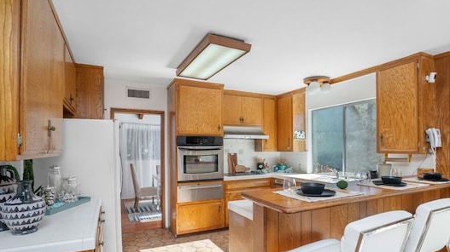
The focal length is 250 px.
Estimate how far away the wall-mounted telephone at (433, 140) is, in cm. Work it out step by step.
Opposite edges: (431, 127), (435, 150)
Actual size across the view ≈ 25.2 cm
Apparent size = √((435 - 431)² + (150 - 127)²) = 23 px
Depth = focal length × actual size / apparent size = 250 × 25.2 / 23 = 273.9 cm
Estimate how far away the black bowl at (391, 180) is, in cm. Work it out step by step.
Opposite edges: (381, 179), (402, 180)
Actual size across the view ≈ 18.0 cm
Apparent size = √((402 - 381)² + (180 - 179)²) = 21 px
Depth = focal length × actual size / apparent size = 250 × 18.0 / 21 = 214.3 cm
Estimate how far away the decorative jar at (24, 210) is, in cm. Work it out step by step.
Opposite edges: (24, 180), (24, 234)
Actual size across the view ≈ 28.1 cm
Apparent size = 234 - 180 = 54 px
Depth = focal length × actual size / apparent size = 250 × 28.1 / 54 = 130.1 cm
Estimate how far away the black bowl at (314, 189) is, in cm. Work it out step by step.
Opposite edges: (300, 187), (324, 189)
Actual size across the view ≈ 16.1 cm
Apparent size = √((324 - 300)² + (189 - 187)²) = 24 px
Depth = focal length × actual size / apparent size = 250 × 16.1 / 24 = 167.7 cm
